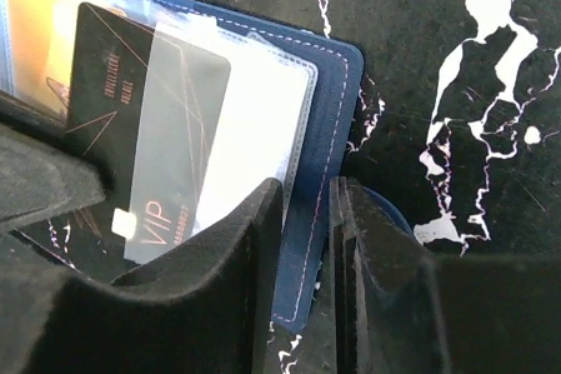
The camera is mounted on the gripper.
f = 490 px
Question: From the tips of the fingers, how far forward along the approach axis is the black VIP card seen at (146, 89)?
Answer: Something like 1.4 inches.

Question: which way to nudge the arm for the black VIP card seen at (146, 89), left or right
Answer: I'm going with left.

